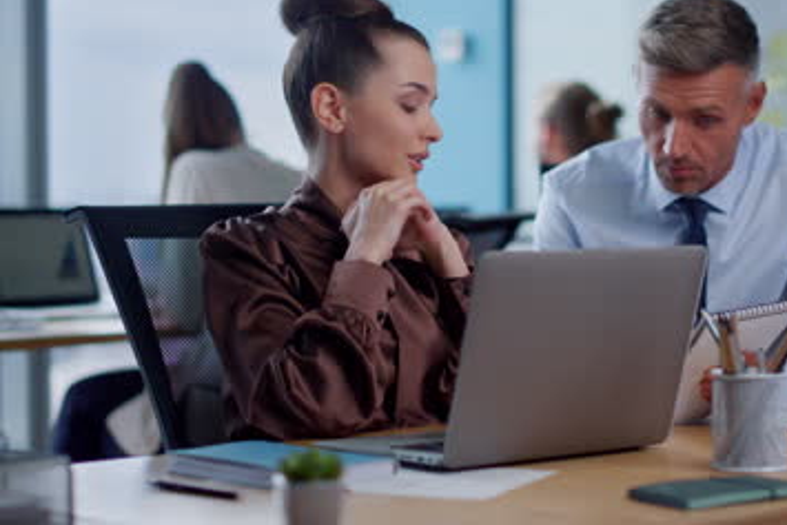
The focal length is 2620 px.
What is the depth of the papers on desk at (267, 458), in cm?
254.5
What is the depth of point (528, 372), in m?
2.594
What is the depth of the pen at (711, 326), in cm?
280.1
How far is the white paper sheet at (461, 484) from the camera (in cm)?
249.6
